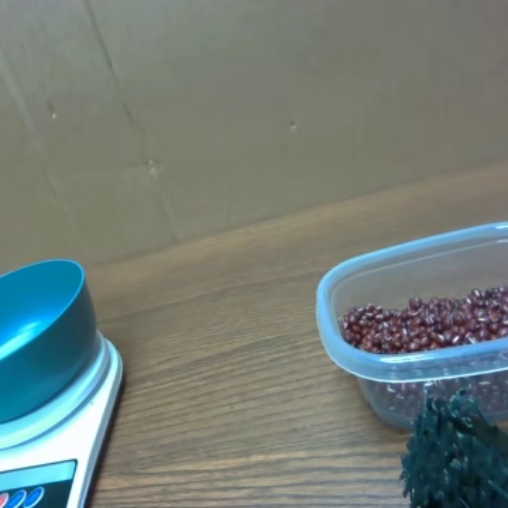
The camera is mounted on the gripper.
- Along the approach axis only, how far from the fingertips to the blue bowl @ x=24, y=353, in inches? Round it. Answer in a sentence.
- Measured along the approach axis, the fingertips are short of the blue bowl @ x=24, y=353 by 8 in.
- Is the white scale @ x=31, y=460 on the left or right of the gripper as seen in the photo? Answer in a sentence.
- Aligning the TCP with the white scale @ x=31, y=460 requires a shift to the left.
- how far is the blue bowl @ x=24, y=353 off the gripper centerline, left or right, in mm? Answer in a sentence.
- The lateral move that lines the hand up with the blue bowl @ x=24, y=353 is 122 mm to the left.
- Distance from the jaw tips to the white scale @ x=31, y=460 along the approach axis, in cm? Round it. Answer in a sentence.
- For the fingertips to be even with the white scale @ x=31, y=460, the arm must advance 17 cm.
